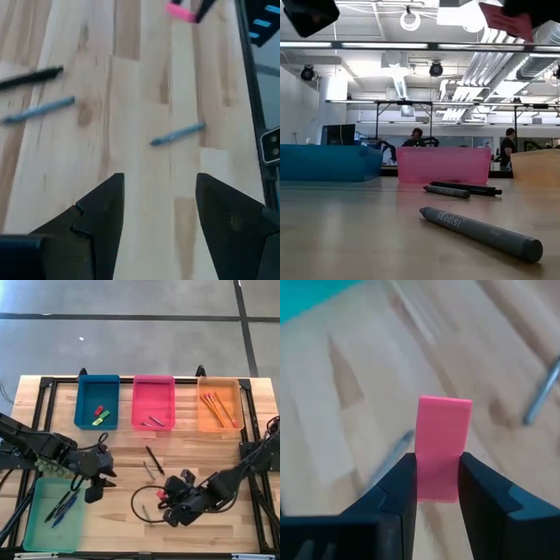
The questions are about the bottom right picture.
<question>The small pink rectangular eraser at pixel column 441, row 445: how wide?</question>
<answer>I'd say 1.8 centimeters.</answer>
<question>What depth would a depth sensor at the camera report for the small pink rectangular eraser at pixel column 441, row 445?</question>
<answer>9.8 centimeters from the camera.</answer>
